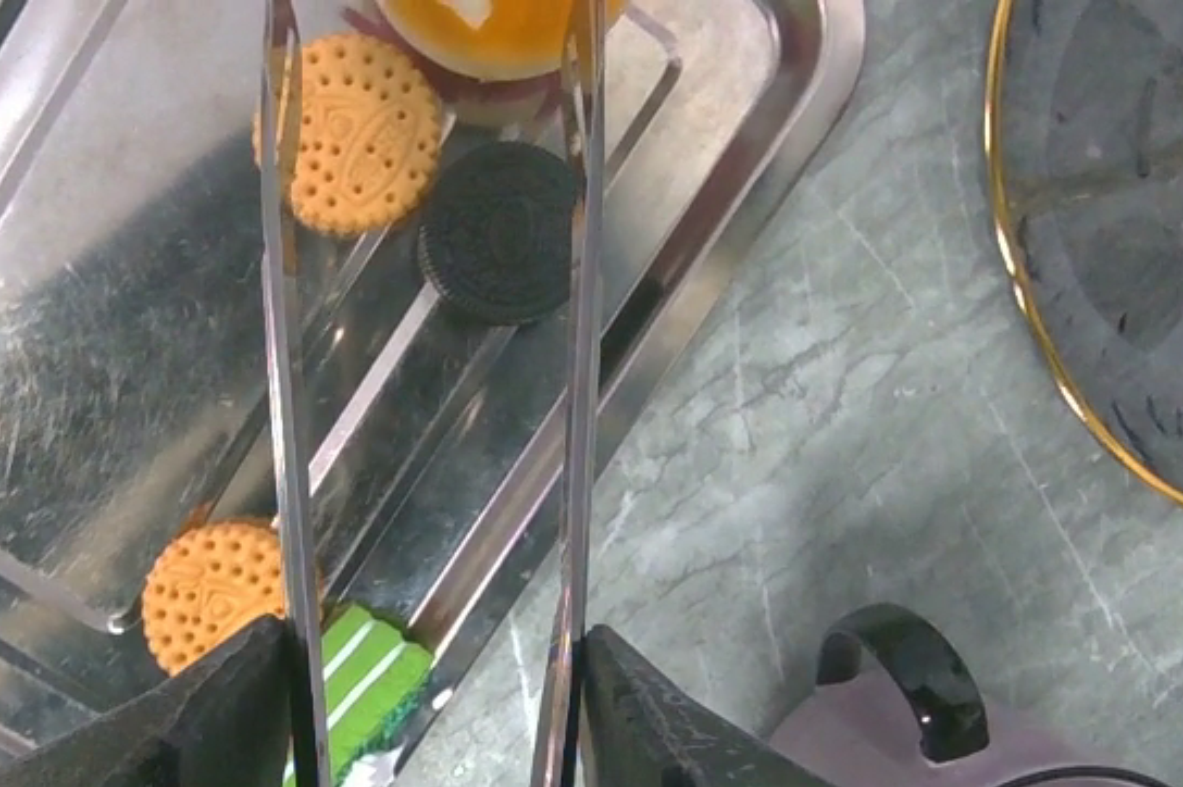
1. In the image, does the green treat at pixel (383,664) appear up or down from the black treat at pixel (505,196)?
Down.
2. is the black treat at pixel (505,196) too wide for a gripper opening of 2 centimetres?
Yes.
